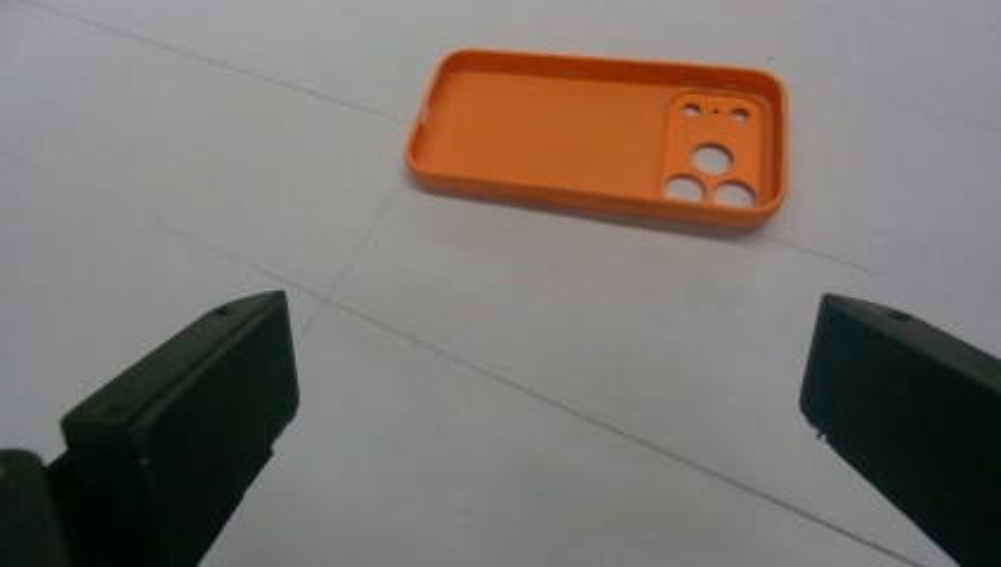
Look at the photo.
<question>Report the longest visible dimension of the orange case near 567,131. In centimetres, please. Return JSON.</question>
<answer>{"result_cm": 15.8}</answer>
